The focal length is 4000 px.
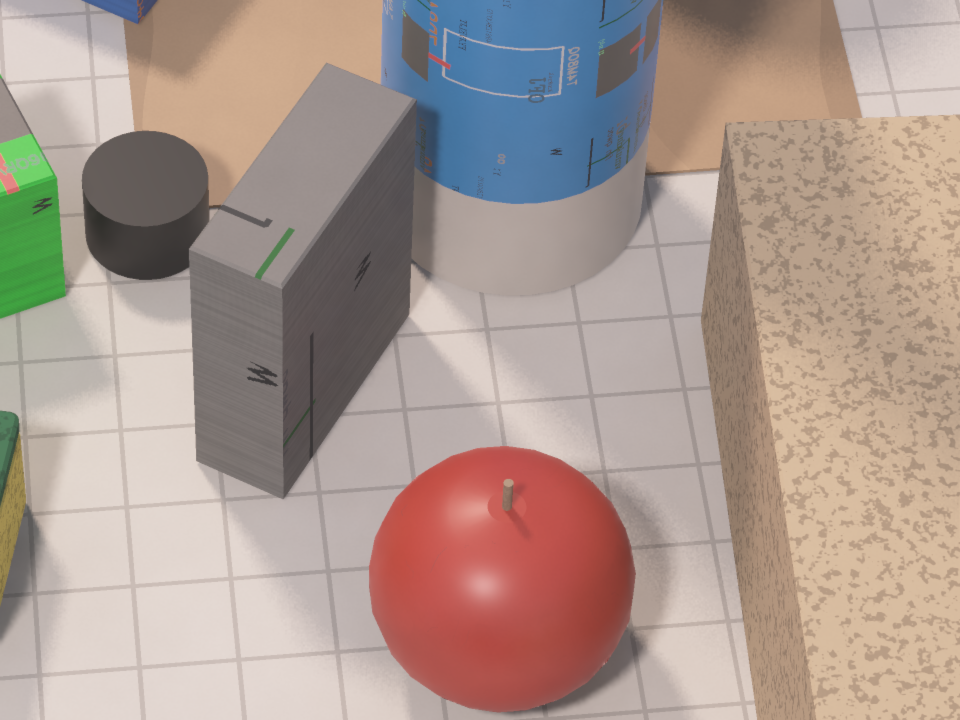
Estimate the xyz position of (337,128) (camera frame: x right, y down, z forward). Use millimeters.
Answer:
(-37, -60, 1044)

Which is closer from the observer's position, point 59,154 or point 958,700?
point 958,700

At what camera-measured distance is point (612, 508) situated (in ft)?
3.370

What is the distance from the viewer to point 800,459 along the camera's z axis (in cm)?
99.1

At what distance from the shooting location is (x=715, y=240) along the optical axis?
3.571ft

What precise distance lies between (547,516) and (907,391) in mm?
96

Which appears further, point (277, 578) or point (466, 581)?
point (277, 578)

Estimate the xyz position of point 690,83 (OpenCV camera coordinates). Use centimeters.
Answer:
(6.2, -8.2, 118.1)

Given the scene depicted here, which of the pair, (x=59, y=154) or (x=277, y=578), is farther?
(x=59, y=154)

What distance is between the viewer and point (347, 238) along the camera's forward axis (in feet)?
3.426

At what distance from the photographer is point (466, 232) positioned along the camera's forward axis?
111.0 cm

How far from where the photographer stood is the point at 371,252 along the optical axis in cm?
106.8

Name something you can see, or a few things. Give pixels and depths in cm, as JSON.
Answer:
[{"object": "cylinder", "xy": [144, 203], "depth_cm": 111.4}]

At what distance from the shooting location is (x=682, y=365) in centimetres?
111.7

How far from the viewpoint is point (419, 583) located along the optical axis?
1.004 m

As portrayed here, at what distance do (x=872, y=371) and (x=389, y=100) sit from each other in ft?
0.485

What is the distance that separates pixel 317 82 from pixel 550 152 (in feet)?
0.229

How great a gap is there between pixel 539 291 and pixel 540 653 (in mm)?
156
